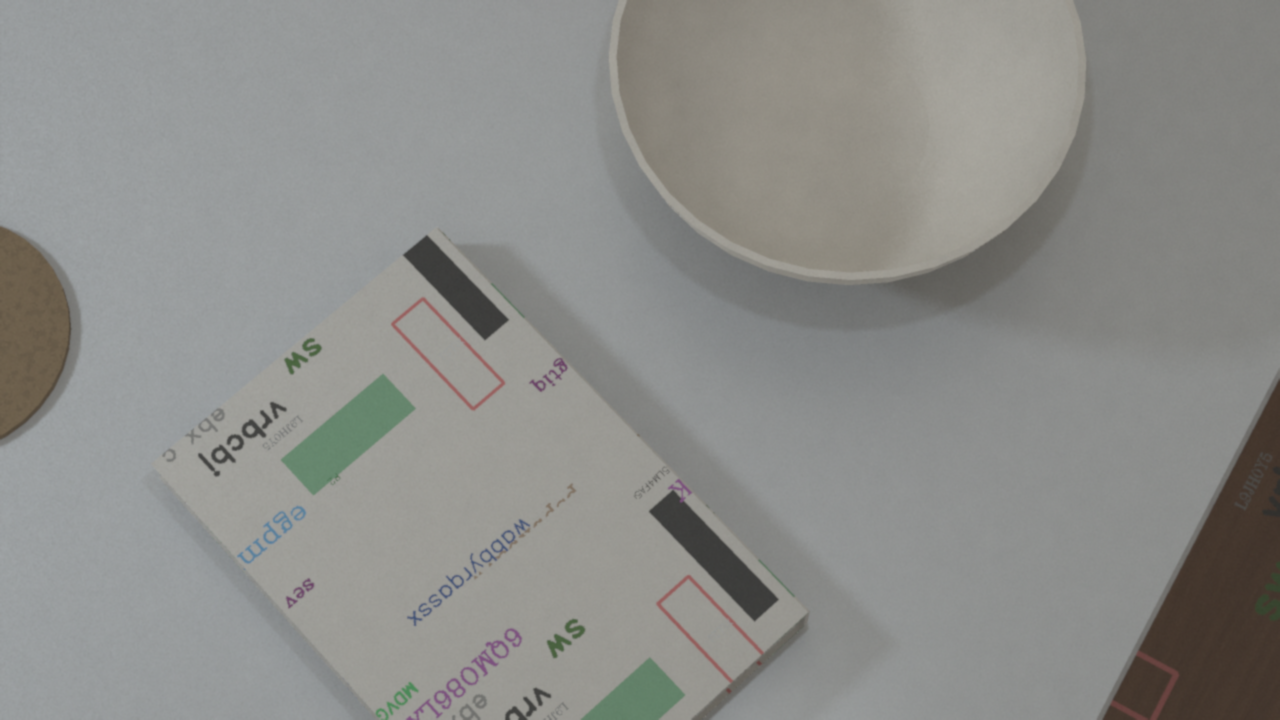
distance from camera to the bowl near (848, 123)? Give it in centimetres. Round it.
Roughly 110 cm.
Depth reading at pixel (997, 131)? Give it in centimetres. Round it.
Roughly 108 cm.
Distance from pixel (856, 490) to the bowl near (848, 123)? Give it in centimetres. Round it.
Roughly 16 cm.
Could you estimate how far pixel (346, 294) is from the camera? Give it in centimetres. Round it.
Roughly 108 cm.
I need the actual distance from pixel (137, 165) to pixel (634, 515), not the on-screen one. Give it in centimetres. Round it.
Roughly 26 cm.
If you measured straight from pixel (917, 17) to pixel (346, 294) with a ruler, what would you get? Give it in centimetres. Round it.
Roughly 26 cm.
